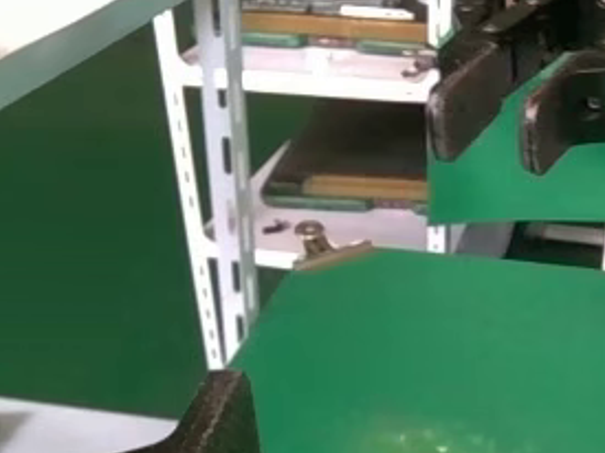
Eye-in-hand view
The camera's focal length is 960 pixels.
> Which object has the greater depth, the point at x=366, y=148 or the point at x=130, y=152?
the point at x=130, y=152
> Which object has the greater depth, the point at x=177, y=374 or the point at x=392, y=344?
the point at x=177, y=374
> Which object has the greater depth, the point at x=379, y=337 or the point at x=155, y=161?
the point at x=155, y=161
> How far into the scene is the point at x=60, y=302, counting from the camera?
2.41 m
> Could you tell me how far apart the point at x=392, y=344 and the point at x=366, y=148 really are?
1.44 m
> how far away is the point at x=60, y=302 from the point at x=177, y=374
0.43 m
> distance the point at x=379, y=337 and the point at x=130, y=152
2.50 m
